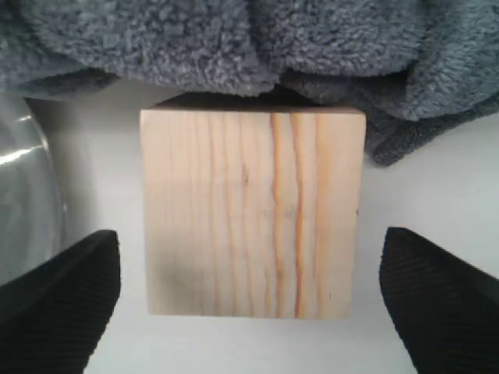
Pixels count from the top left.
What's the left-right and up-down distance between where the gripper is pointing and the towel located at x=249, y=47? A rough figure will do.
Left by 1 mm; up by 66 mm.
Before grasping the wooden cube, what lateral and vertical alignment move is needed? A rough figure will do.
Right by 0 mm; up by 8 mm.
How much more must the gripper move forward for its fingers to be level with the towel? A rough figure will do.
9 mm.
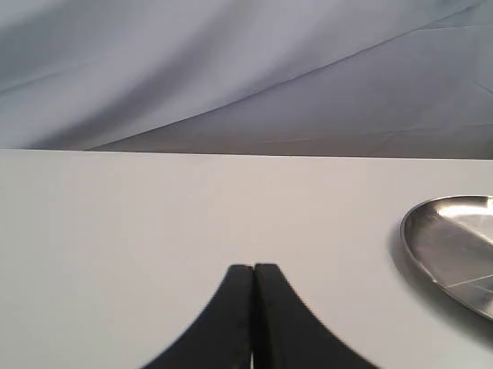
How much more must the gripper move forward for its fingers to be level with the plate located at x=482, y=257? A rough figure will do.
312 mm.
